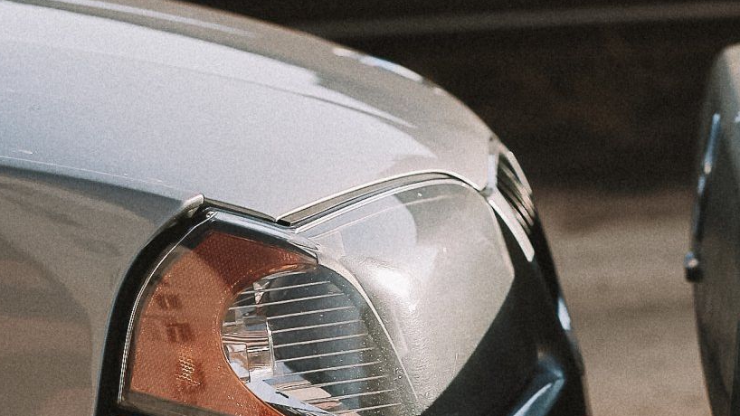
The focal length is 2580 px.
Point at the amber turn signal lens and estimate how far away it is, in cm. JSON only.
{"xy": [196, 328], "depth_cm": 193.4}
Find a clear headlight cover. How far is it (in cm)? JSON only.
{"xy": [341, 327], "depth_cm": 201.4}
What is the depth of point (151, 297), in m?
1.919
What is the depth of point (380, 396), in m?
2.019
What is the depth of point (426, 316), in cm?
210.7
